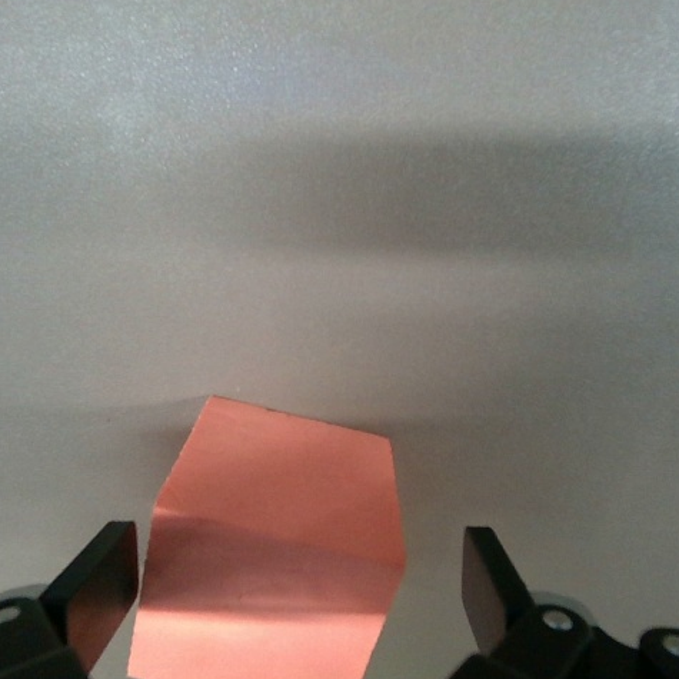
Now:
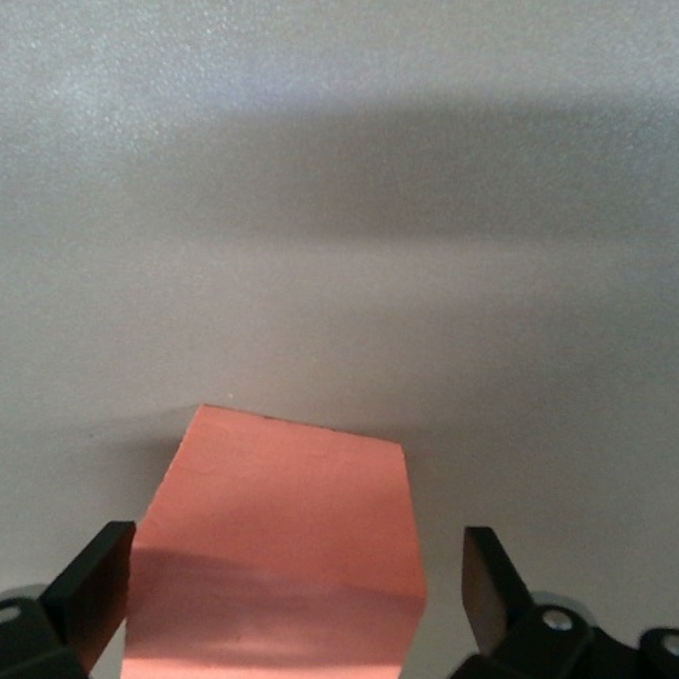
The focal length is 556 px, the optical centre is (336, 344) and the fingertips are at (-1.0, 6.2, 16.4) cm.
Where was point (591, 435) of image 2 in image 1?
[564, 434]
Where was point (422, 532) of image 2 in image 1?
[406, 518]
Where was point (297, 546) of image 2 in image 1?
[295, 517]
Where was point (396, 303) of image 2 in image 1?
[389, 311]
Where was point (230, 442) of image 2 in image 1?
[237, 429]
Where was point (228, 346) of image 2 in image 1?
[237, 344]
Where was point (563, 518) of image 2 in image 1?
[540, 509]
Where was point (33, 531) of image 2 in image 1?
[51, 506]
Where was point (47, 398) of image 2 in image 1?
[72, 384]
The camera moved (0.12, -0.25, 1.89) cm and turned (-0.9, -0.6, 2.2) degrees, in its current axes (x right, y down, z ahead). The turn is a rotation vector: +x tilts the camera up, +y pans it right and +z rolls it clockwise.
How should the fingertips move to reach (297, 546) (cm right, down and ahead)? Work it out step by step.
Match in image 1: (295, 517)
Lens distortion: small
With the camera's turn undone = (295, 517) rotated by (0.9, 0.6, -2.2) degrees = (307, 509)
Shift in y = 509 - 546 = -37 px
Pixels from centre = 509 - 344 = 165 px
Depth = (focal length · move down - pixels from centre · move ahead) / shift = (556 · (-0.25) - 165 · 1.89) / (-37) = (-139 - 311.85) / (-37) = -450.85 / (-37) = 12.2 cm
Right of the camera = (x - centre x) · depth / focal length = (297 - 336) · 12.2 / 556 = -0.9 cm
Down from the camera = (y - centre y) · depth / focal length = (546 - 344) · 12.2 / 556 = 4.4 cm
Offset = (right, down, depth) - fingertips = (-0.9, 4.4, 12.2) - (-1.0, 6.2, 16.4) = (0.1, -1.8, -4.2) cm
Between the fingers? no
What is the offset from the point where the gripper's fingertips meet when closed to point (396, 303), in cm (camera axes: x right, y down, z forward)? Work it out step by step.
Match in image 1: (389, 311)
Lens distortion: small
With the camera's turn undone = (389, 311) rotated by (0.9, 0.6, -2.2) degrees = (393, 300)
Shift in x = 393 - 396 = -3 px, too small to triangulate
Depth ≈ 15.2 cm
Right of the camera = (x - centre x) · depth / focal length = (396 - 336) · 15.2 / 556 = 1.6 cm
Down from the camera = (y - centre y) · depth / focal length = (303 - 344) · 15.2 / 556 = -1.1 cm
Offset = (right, down, depth) - fingertips = (1.6, -1.1, 15.2) - (-1.0, 6.2, 16.4) = (2.6, -7.3, -1.2) cm
Between the fingers? no
